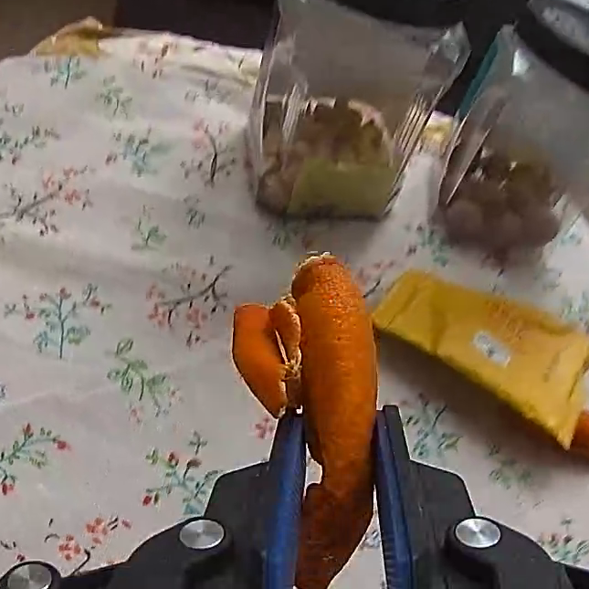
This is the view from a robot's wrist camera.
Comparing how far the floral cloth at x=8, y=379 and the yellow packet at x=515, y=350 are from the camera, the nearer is the floral cloth.
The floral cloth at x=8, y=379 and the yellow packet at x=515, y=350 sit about 26.4 centimetres from each other.
